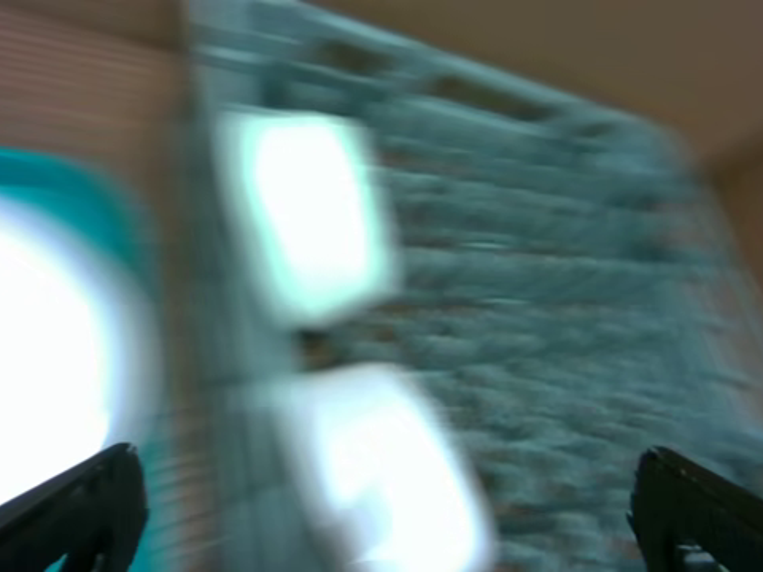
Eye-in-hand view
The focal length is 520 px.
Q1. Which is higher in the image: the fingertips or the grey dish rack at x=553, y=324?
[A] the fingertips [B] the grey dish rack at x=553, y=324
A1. [B] the grey dish rack at x=553, y=324

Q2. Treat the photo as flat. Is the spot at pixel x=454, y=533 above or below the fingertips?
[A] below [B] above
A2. [A] below

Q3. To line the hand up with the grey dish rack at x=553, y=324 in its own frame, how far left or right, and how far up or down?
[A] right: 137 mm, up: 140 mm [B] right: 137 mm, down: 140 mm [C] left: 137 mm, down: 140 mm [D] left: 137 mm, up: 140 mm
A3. [B] right: 137 mm, down: 140 mm

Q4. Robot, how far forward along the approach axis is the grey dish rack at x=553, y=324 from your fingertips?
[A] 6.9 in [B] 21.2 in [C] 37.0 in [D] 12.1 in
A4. [D] 12.1 in

